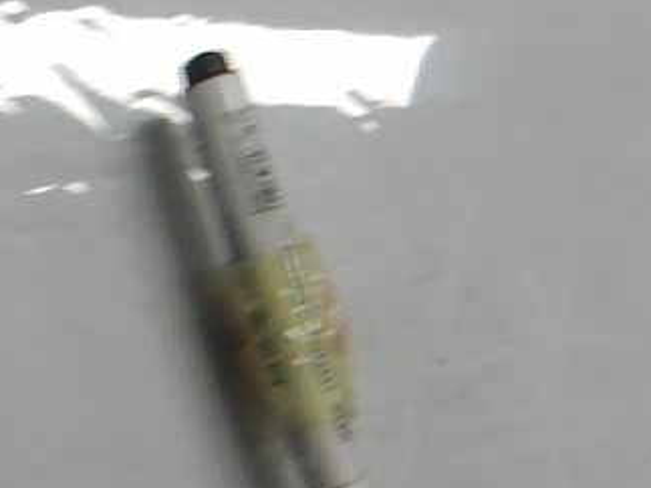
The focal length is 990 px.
**Question:** Compute the depth of the point at <476, 418> in camera coordinates. Measure in cm. Digits only.
**Answer:** 27.3

**Question:** Identify the one closer to the camera: the point at <551, 166> or the point at <63, 43>.
**Answer:** point at <63, 43>

**Question:** I want to know how far the point at <234, 146> is from the camera. Measure in cm. Digits only.
**Answer:** 23.5

